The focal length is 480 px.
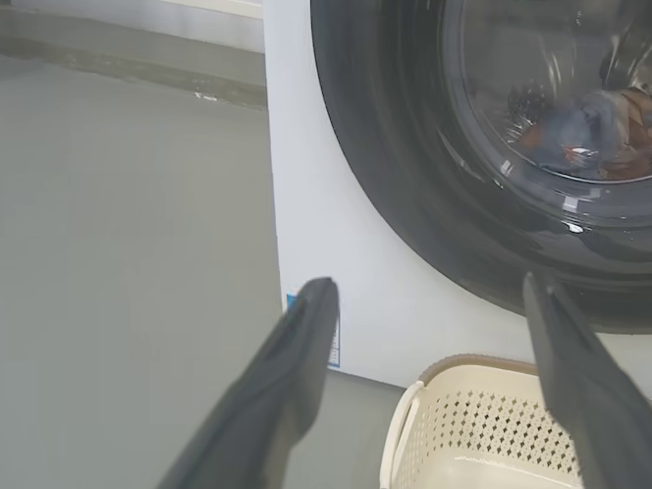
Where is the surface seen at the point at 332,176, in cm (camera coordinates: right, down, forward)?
(0.8, -6.5, 47.3)

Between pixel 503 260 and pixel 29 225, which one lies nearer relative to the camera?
pixel 503 260

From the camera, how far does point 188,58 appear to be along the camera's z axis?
4.708 feet

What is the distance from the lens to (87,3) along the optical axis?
1573 mm

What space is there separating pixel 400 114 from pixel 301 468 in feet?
1.337

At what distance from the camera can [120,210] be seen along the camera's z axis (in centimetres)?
98.7

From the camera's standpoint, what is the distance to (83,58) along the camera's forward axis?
1.503 m

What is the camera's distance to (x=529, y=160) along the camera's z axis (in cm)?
42.4

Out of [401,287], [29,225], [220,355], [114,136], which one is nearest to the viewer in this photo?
[401,287]

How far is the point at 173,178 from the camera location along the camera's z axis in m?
1.090

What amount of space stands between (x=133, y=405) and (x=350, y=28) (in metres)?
0.515

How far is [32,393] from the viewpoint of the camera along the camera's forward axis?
66.4 cm

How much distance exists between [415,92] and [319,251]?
0.214 meters

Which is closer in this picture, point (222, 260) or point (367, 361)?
point (367, 361)

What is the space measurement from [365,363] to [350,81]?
362 millimetres

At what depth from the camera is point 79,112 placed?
135.0cm

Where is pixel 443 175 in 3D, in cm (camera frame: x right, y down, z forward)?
(10.0, -5.9, 40.2)
